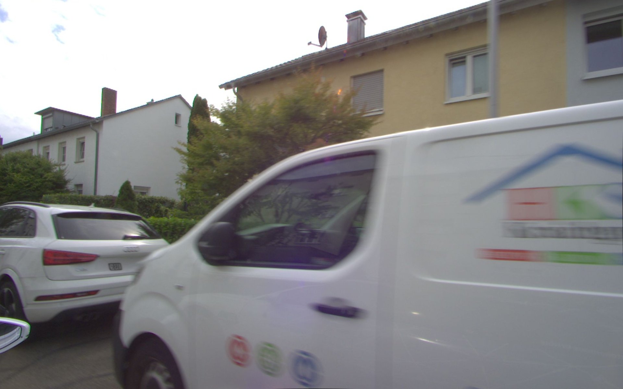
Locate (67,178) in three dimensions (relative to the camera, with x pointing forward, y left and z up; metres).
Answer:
(16.91, 12.97, 1.11)

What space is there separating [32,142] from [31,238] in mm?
25435

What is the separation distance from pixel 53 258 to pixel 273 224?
3013 millimetres

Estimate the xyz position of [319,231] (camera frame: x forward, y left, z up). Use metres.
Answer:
(3.33, -0.08, -0.31)

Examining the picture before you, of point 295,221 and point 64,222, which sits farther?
point 64,222

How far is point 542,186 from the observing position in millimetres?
1267

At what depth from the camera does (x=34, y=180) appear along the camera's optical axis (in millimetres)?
15152

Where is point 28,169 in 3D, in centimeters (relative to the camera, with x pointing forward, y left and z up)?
(1511, 1346, 144)

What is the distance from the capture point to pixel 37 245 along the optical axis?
3.53 meters

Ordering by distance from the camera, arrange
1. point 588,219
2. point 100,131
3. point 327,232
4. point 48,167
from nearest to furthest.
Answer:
point 588,219 → point 327,232 → point 48,167 → point 100,131

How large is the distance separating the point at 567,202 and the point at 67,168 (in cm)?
2443

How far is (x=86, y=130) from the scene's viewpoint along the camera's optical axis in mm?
18591

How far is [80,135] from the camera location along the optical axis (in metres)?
18.9

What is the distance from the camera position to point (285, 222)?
1.76 meters

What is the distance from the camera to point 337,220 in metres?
3.26

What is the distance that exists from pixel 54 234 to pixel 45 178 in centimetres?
1529

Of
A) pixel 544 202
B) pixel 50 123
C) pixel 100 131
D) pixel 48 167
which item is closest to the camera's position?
pixel 544 202

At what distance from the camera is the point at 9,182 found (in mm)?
14732

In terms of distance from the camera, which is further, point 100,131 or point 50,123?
point 50,123

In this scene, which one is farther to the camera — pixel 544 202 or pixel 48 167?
pixel 48 167

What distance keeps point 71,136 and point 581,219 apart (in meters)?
24.5

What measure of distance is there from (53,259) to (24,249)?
0.44 meters

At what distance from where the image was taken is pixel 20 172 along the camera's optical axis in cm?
1495
